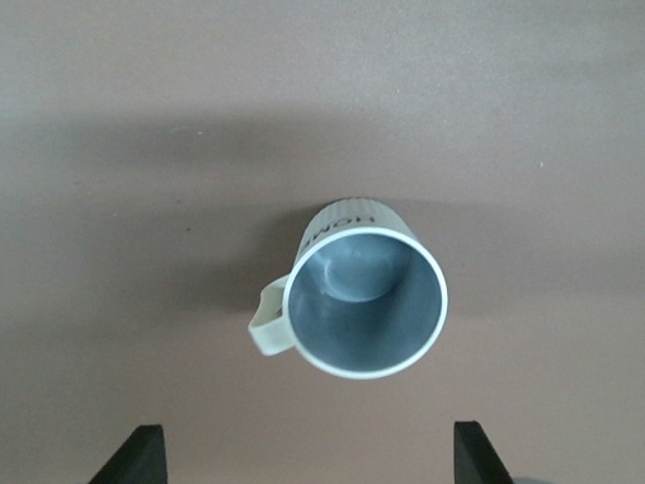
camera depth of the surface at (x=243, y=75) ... 12.3 in
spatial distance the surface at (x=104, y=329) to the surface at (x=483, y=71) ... 12.5 in
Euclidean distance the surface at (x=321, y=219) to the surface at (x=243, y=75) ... 4.1 in
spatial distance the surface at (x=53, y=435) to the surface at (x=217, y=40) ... 12.8 in
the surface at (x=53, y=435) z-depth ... 15.4 in
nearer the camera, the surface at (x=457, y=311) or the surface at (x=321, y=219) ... the surface at (x=321, y=219)
